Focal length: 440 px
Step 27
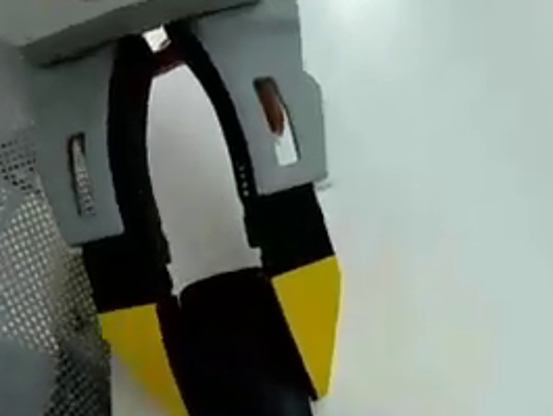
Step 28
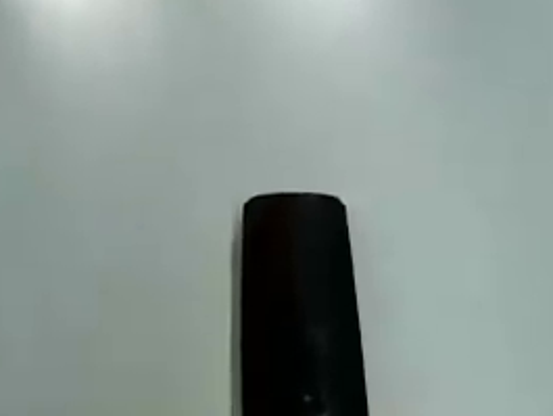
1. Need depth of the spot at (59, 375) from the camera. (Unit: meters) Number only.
0.140
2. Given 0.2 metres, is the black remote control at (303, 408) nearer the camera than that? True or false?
True.
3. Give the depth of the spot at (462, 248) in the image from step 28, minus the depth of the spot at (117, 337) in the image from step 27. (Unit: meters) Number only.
0.037
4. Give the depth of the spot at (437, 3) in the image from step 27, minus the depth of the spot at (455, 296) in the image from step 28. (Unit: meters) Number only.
0.169
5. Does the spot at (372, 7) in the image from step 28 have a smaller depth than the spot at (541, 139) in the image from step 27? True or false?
False.
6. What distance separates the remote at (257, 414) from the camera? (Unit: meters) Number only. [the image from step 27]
0.132
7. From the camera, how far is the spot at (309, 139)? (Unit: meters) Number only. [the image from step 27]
0.120
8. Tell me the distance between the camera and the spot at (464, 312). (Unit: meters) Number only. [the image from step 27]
0.158
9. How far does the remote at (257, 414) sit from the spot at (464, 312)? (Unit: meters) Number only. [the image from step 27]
0.089
